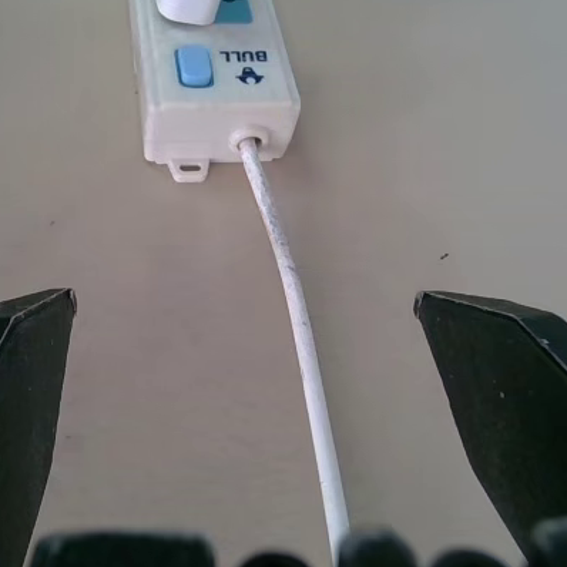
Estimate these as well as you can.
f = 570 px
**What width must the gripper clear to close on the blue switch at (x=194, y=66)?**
1.3 centimeters

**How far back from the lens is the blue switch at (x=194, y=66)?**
20.3 centimeters or so.

